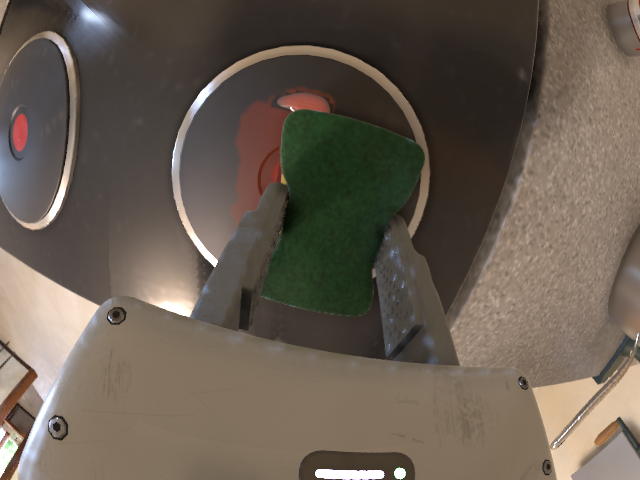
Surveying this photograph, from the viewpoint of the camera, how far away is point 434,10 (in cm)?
11.3

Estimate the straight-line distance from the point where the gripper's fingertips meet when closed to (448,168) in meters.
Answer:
0.08

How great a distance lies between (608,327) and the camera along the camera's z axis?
0.730 feet

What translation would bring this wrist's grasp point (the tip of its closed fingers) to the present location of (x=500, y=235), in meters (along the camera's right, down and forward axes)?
(0.127, 0.014, 0.024)

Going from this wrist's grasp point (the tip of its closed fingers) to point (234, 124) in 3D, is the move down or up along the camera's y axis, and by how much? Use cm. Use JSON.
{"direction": "up", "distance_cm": 4.6}

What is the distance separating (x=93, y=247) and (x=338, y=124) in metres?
0.21

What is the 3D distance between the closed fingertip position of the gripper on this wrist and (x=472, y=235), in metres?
0.10

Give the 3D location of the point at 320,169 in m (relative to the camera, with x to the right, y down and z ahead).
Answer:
(0.000, -0.030, 0.112)

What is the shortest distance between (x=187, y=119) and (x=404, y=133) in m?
0.13

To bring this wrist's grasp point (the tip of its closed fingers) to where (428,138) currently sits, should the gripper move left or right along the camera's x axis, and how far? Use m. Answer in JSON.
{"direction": "right", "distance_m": 0.057}

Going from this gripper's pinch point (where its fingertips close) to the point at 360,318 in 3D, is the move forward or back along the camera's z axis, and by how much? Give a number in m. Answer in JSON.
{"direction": "forward", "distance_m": 0.044}

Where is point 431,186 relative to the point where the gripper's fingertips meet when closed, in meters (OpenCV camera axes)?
(0.061, -0.015, 0.010)

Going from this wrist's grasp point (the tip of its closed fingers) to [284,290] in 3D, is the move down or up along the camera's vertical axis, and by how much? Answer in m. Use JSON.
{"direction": "down", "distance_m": 0.043}

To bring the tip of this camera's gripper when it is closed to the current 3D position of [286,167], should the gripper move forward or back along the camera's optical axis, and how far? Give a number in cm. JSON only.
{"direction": "back", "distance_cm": 3.2}

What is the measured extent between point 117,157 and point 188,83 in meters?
0.07

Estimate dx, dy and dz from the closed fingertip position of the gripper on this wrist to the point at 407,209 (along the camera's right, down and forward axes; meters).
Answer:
(0.044, 0.000, 0.007)

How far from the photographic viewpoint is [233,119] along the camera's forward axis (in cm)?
13.3

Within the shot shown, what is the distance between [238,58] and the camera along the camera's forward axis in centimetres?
12.6

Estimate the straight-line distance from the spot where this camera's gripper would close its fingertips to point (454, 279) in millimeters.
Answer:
107

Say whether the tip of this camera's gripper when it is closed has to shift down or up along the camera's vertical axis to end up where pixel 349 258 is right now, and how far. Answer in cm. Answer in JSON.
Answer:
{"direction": "down", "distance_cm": 2.7}
